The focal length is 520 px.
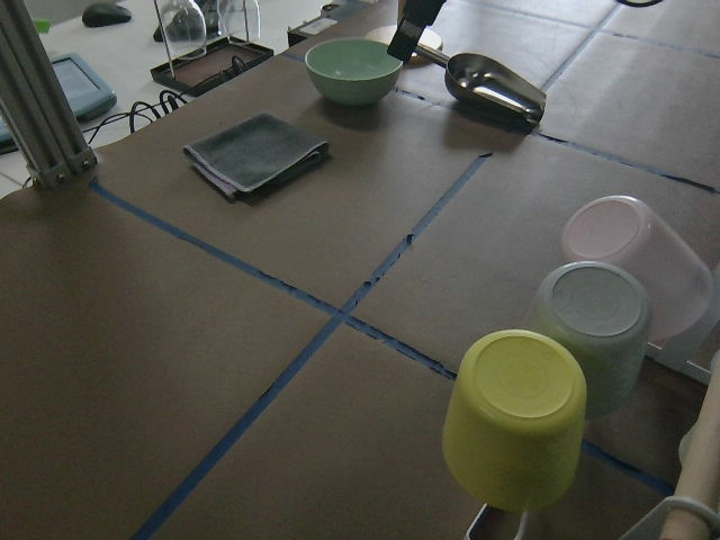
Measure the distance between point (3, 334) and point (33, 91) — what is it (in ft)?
0.837

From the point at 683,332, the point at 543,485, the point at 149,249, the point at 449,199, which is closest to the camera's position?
the point at 543,485

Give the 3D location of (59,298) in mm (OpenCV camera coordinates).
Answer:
(-273, 23, 474)

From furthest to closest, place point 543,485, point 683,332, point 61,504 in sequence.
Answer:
1. point 683,332
2. point 61,504
3. point 543,485

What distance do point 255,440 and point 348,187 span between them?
0.303 meters

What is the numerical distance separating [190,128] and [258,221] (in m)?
0.201

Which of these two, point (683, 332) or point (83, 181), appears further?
point (83, 181)

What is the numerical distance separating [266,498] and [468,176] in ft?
1.335

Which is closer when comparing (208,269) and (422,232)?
(208,269)

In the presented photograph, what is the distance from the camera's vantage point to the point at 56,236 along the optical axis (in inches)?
20.74

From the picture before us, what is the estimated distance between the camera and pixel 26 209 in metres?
0.553

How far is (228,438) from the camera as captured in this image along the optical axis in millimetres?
390

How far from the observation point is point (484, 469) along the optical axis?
259mm

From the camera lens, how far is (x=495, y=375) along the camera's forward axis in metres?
0.254

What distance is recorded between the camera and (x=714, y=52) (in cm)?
81.9

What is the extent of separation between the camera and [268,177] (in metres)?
0.591

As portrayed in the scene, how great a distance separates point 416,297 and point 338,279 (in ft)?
0.247

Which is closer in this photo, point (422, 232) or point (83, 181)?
point (422, 232)

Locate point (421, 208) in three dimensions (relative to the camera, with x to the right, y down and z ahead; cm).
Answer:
(6.5, -6.9, 56.1)

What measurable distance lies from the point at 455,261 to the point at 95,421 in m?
0.336

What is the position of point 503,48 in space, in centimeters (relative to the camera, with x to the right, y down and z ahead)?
(22.5, -35.3, 82.3)

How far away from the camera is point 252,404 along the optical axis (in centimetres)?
40.6

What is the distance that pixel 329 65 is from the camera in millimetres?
748
